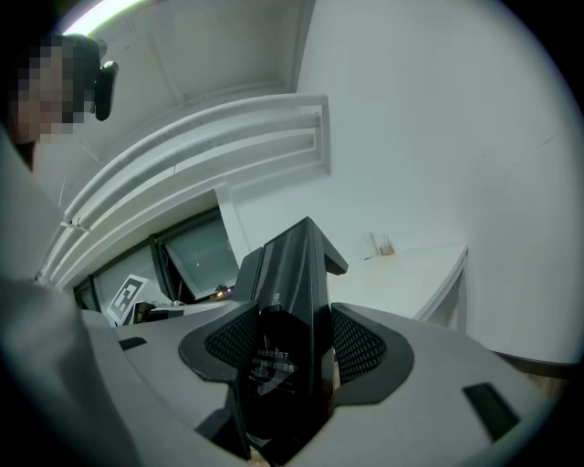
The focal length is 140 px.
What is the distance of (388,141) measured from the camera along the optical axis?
0.573 meters

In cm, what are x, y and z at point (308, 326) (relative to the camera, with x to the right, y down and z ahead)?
(1.1, 6.8, 8.8)

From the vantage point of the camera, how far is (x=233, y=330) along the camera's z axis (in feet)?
0.243

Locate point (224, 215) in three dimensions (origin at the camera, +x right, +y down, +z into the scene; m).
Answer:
(-0.495, -0.124, 0.934)

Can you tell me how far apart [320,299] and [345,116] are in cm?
111.2

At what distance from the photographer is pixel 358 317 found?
0.073 m

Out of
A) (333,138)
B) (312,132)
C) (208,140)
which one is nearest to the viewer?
(208,140)

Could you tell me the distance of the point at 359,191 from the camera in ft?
3.122

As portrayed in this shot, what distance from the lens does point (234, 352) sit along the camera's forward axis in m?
0.072

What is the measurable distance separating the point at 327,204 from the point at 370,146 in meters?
0.567

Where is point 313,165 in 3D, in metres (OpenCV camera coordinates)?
(0.185, -0.621, 1.190)

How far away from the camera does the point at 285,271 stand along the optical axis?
12.1 cm

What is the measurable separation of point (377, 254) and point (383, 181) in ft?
1.783

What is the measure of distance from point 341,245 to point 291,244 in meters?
1.062

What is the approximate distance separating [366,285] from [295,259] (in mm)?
794

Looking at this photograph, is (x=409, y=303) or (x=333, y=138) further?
(x=333, y=138)

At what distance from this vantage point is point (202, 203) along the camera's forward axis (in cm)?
108.5

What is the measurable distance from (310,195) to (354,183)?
0.364 metres

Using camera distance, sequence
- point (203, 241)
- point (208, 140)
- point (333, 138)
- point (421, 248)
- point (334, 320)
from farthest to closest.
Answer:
point (203, 241) → point (333, 138) → point (208, 140) → point (421, 248) → point (334, 320)

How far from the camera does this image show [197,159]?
2.870ft

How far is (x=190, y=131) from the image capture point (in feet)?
2.244

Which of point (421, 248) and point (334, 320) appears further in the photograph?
point (421, 248)

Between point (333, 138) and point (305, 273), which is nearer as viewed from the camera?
point (305, 273)
